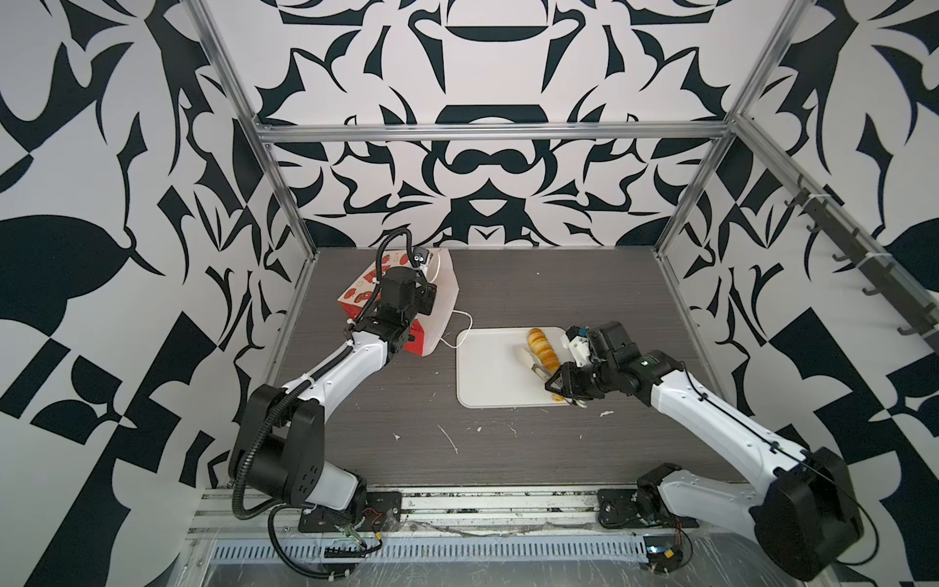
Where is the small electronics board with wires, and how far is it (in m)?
(664, 552), 0.713 m
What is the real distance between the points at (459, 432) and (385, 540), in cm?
25.4
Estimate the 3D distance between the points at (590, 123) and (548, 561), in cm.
98.7
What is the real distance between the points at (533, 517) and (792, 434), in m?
0.56
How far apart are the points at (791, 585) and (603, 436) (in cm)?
39.3
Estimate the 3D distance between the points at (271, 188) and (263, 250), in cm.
18.6
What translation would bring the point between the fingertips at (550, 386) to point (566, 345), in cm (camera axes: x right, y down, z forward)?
2.7, -9.5, -2.8
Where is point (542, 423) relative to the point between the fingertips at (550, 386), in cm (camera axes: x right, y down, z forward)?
-0.7, 10.4, 5.9
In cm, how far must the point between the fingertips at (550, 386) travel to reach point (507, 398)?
13.0
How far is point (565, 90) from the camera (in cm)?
89.1
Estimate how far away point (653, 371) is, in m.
0.58
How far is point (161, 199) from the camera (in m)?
0.67
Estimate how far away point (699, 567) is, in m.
0.69
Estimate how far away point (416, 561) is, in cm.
69.8
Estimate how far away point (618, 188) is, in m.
1.12
